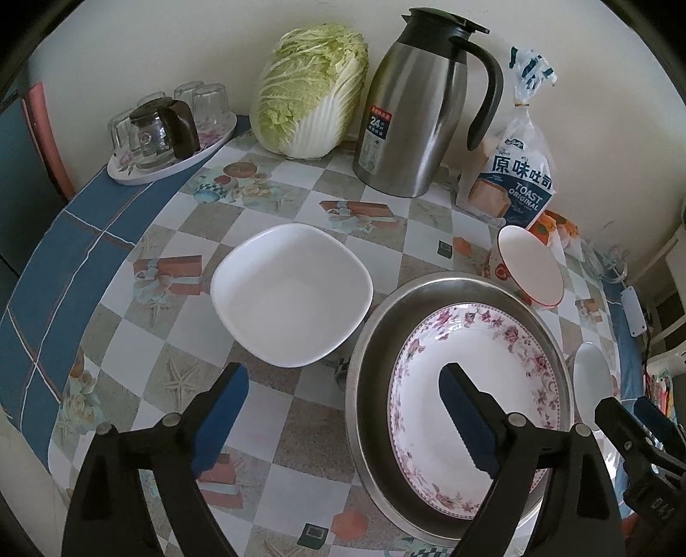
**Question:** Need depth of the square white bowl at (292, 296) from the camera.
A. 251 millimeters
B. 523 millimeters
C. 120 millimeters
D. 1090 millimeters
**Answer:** A

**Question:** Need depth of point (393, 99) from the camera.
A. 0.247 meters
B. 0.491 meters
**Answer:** A

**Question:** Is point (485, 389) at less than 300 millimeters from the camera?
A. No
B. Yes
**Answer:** B

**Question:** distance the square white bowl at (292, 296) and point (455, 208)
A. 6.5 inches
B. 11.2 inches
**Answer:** B

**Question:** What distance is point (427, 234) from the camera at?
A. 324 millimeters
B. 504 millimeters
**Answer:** A

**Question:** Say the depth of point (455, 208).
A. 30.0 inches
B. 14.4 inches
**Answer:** B

